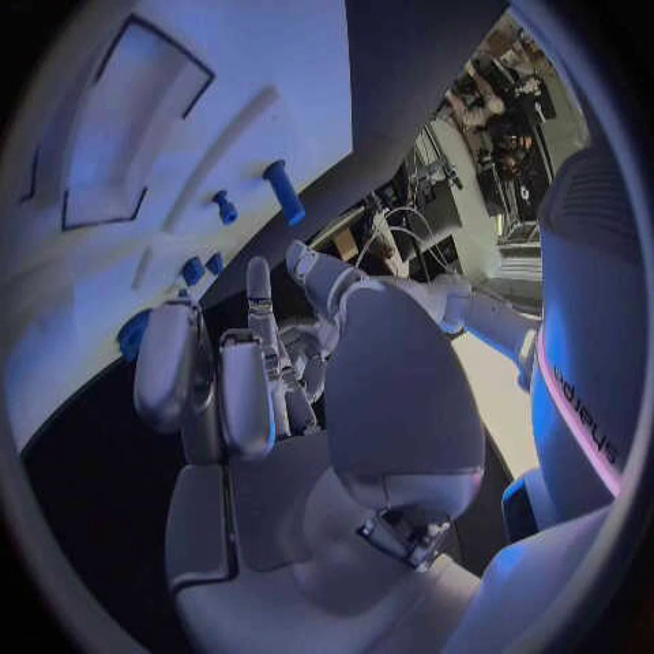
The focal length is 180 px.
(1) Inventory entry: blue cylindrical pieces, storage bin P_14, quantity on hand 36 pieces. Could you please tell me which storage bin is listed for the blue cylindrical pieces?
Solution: P_14
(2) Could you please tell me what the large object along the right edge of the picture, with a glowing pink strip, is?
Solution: Part of a robot's body
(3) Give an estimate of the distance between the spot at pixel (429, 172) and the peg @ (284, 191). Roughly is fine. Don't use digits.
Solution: One hundred forty-six centimetres.
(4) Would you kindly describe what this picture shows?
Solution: A wide-angle view shows a grey robotic hand beside a white tabletop with several blue pieces on it, with a robot body at the right and a cluttered workspace in the background.
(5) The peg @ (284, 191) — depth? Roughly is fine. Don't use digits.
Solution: Thirteen centimetres.
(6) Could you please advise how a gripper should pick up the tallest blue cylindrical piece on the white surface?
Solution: Grip gently around its sides
